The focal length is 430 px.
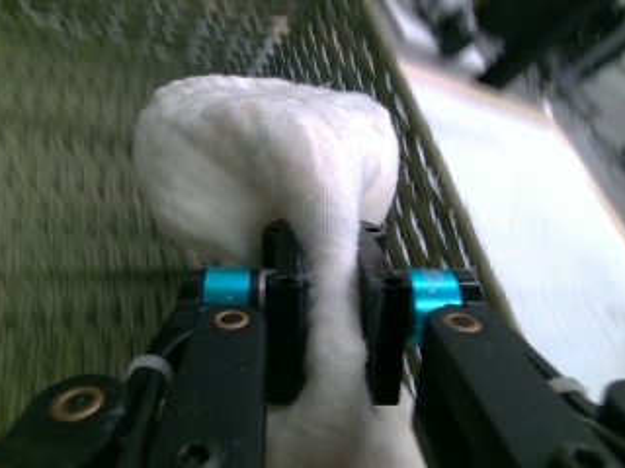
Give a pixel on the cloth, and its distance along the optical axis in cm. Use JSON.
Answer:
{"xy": [276, 184], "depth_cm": 10.3}

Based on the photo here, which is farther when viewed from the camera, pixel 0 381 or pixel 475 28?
pixel 475 28

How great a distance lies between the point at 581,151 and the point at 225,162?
3.28 metres

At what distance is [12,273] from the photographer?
0.17m

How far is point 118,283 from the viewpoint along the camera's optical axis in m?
0.20

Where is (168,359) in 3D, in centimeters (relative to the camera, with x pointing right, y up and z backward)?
(-2.4, -2.1, -6.8)

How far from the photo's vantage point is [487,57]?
104.13 inches

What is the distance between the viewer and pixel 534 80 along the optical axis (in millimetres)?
3028

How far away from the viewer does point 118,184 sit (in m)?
0.22

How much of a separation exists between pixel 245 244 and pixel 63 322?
110mm

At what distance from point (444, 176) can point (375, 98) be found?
63 millimetres

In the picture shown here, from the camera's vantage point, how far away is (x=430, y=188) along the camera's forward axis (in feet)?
0.61

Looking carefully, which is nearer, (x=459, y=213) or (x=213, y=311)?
(x=213, y=311)

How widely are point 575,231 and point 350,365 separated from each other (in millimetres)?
552

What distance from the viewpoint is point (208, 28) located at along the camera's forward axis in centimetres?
28.0

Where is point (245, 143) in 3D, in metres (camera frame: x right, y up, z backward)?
(-0.018, 0.024, -0.109)

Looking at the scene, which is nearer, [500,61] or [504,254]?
[504,254]

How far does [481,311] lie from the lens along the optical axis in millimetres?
76
